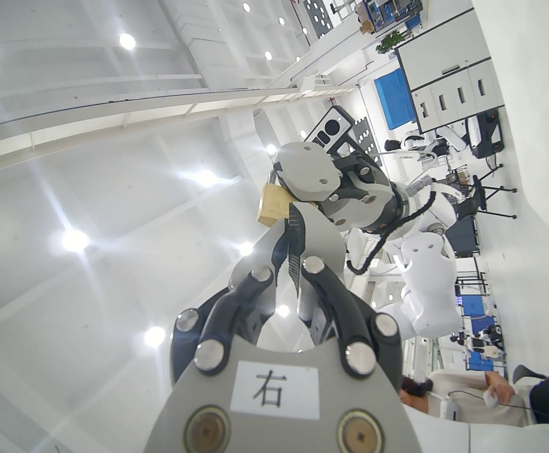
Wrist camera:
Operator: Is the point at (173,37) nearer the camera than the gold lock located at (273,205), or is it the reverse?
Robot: gold lock located at (273,205)
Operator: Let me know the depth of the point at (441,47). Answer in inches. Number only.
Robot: 55.1
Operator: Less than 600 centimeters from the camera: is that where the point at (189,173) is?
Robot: Yes.
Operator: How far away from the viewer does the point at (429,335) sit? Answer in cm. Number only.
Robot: 41.5
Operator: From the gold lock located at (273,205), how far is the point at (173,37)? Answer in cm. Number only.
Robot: 500.6
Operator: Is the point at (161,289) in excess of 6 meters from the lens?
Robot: No.
